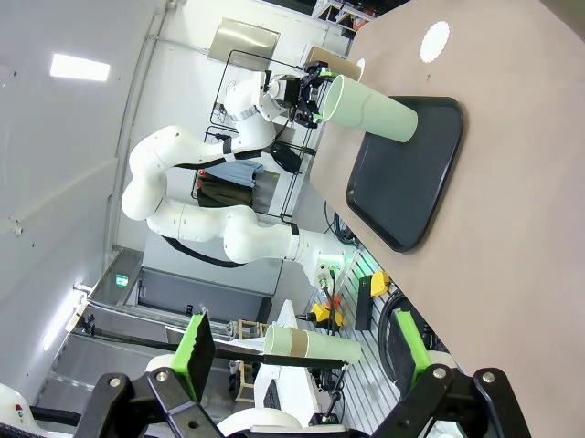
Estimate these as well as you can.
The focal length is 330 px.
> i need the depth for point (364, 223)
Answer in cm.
67.8 cm
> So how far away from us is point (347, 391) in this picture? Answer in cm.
82.8 cm
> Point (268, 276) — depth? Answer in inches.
189.0 in
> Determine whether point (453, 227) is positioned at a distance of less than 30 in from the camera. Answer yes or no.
Yes
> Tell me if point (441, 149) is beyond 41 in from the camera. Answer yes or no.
No
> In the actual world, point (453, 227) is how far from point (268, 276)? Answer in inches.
176.5 in
